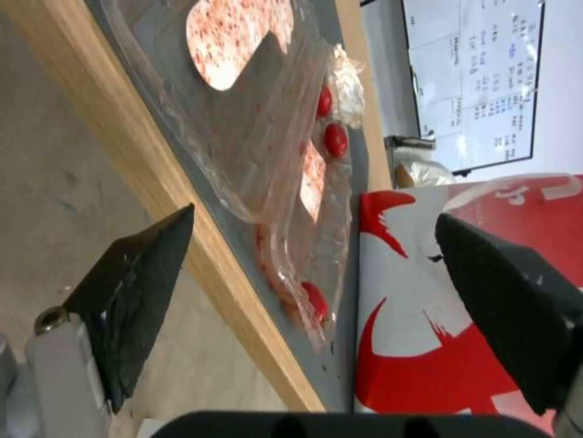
The tray at column 261, row 152 appears at a camera distance of 0.208 m.
Point column 209, row 148 appears at a camera distance of 0.160 m.
Point column 159, row 410 appears at a camera distance of 0.997 m.
Point column 440, row 56 appears at a camera distance of 2.586 m.
Point column 540, row 47 appears at a camera distance of 2.285 m.
